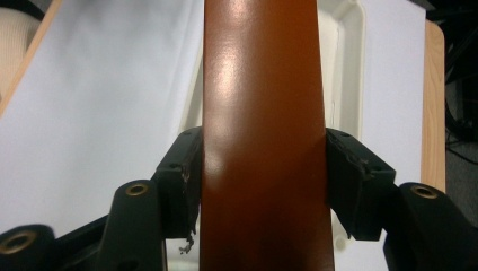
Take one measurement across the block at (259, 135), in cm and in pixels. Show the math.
True size ≈ 4.2 cm
Edges: (204, 135), (324, 135)
Size in pixels = 324 - 204 = 120 px
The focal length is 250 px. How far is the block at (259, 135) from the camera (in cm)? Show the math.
Distance = focal length · true size / size in pixels = 250 · 4.2 / 120 = 8.8 cm
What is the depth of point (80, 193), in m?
0.23
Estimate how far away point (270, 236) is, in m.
0.08
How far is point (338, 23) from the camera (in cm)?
35.8
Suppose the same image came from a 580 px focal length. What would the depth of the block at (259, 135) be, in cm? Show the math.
Distance = focal length · true size / size in pixels = 580 · 4.2 / 120 = 20.3 cm
